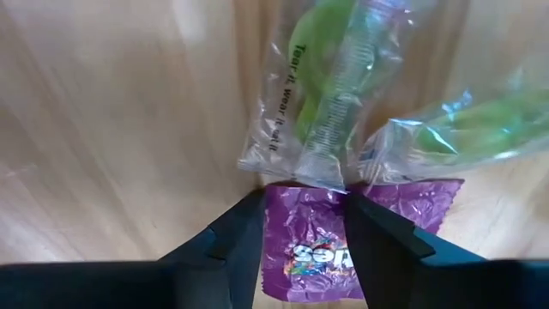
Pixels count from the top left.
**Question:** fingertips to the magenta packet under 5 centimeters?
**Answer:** Yes

